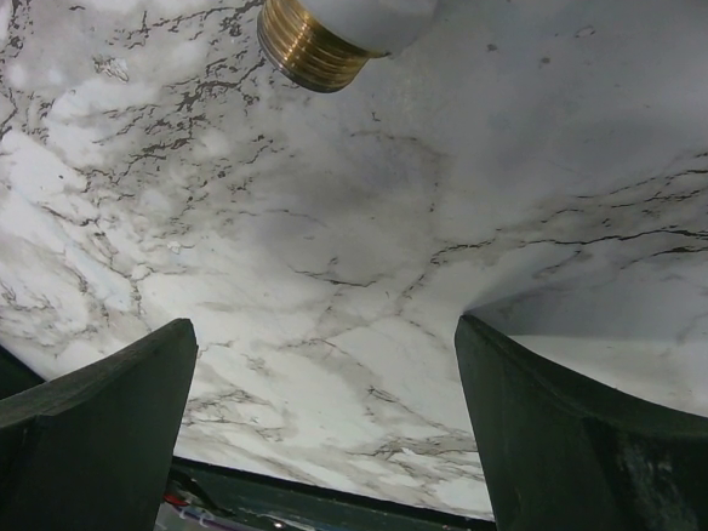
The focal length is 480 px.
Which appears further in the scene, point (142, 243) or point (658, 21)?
point (142, 243)

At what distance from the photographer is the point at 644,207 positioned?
10.2 cm

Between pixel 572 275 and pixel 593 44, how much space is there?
58 mm

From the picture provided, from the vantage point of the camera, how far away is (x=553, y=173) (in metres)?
0.104

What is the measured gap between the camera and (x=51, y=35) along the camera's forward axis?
0.407 ft

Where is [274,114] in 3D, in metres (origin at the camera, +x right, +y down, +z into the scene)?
(-0.020, -0.038, 0.118)

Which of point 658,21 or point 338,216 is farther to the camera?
point 338,216

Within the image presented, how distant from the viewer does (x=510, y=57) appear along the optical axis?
3.54 inches

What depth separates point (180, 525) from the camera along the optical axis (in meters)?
0.664

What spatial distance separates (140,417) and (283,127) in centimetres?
7.7

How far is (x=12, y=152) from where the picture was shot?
168 millimetres

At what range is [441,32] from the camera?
91mm

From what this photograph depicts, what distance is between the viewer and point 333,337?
0.182 meters

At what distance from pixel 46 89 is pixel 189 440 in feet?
0.954

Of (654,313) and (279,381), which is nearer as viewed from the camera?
(654,313)

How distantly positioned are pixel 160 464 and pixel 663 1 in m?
0.142

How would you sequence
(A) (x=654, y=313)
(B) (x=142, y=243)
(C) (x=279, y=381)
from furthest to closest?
(C) (x=279, y=381)
(B) (x=142, y=243)
(A) (x=654, y=313)

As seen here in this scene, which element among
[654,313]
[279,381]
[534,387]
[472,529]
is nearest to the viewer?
[534,387]

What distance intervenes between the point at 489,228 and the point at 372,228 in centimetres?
3.2

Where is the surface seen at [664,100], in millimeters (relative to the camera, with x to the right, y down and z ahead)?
(56, -30, 86)

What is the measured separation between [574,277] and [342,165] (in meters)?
0.066

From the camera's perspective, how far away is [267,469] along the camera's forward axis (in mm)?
344

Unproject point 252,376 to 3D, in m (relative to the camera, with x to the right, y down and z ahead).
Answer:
(-0.050, 0.055, 0.234)
